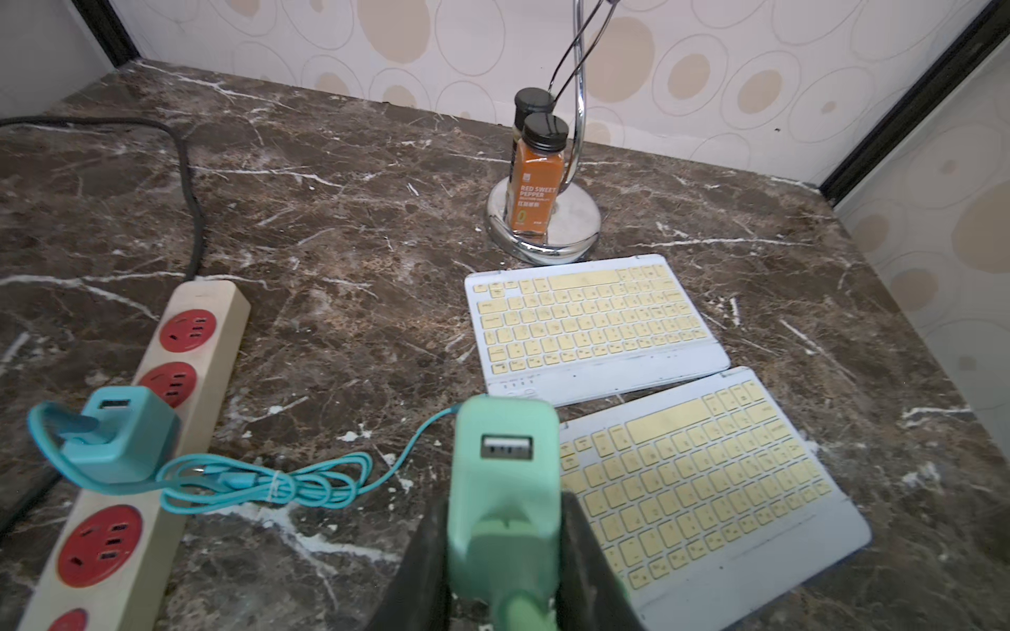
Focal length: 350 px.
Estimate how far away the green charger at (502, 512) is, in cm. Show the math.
Actual span ≈ 2.4 cm
Edges: (448, 511), (560, 515)
Span in the image = √((560 − 448)² + (515 − 511)²) = 112 px
Depth = focal length × actual span ÷ span in the image = 350 × 2.4 ÷ 112 = 7.5 cm
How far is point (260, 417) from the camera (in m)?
0.272
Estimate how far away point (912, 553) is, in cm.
27.6
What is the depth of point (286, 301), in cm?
33.4
